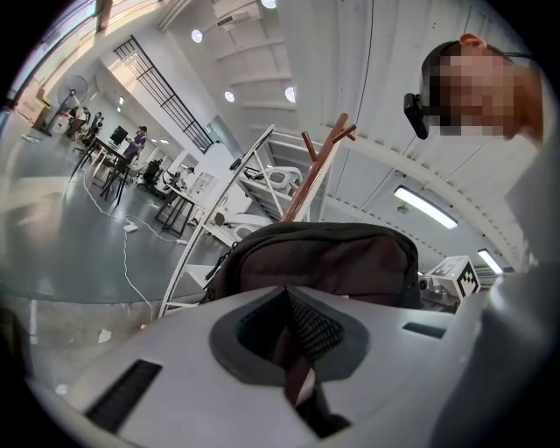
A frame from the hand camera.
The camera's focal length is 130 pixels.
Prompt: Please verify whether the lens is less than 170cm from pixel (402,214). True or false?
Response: false

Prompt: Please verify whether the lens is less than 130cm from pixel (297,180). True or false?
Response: true

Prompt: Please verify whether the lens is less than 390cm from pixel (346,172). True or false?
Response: true

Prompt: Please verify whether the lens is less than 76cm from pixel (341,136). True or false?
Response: true

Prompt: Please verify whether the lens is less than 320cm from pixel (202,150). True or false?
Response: false

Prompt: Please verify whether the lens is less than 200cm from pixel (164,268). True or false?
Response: true

